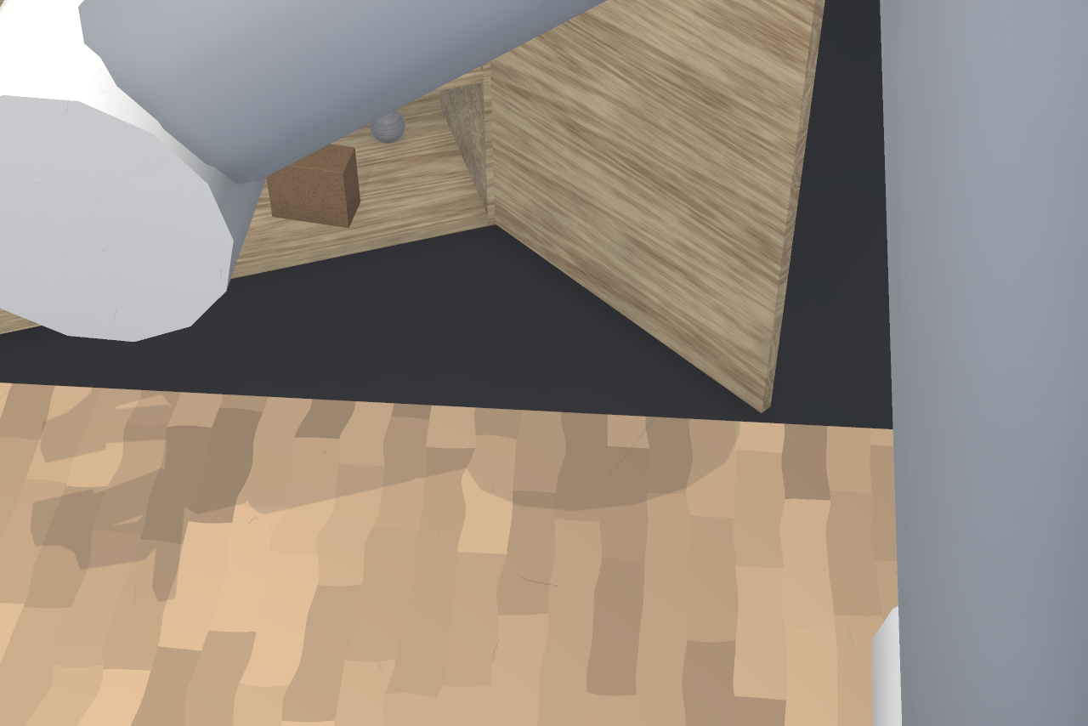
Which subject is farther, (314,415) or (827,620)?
(314,415)

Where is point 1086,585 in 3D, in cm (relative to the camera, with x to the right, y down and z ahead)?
(14.4, 5.9, 46.5)

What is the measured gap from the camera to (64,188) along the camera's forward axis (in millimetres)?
467

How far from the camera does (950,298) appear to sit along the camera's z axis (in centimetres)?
40.1

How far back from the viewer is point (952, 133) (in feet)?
1.206

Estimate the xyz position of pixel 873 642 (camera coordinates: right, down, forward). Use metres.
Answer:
(0.117, 0.099, 0.623)

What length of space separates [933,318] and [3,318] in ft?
5.302

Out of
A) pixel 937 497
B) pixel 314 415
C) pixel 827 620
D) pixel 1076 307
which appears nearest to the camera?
pixel 1076 307

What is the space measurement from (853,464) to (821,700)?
141 millimetres

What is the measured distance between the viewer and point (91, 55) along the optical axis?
18.02 inches

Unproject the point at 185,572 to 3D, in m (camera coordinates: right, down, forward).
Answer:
(-0.170, 0.099, 0.830)

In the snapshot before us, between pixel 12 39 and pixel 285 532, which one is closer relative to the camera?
pixel 12 39

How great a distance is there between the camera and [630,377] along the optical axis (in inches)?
72.89

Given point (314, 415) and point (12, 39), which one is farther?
point (314, 415)

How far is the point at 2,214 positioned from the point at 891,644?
12.82 inches

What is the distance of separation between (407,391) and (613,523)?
100.5cm

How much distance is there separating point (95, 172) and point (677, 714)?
415 millimetres

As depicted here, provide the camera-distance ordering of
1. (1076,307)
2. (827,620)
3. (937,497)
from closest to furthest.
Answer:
(1076,307), (937,497), (827,620)

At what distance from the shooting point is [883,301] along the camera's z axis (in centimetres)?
193.0

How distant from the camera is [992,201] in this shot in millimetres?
374

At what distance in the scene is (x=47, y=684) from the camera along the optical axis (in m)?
0.787

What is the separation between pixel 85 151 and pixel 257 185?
0.057 m

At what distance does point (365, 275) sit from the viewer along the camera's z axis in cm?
196.2
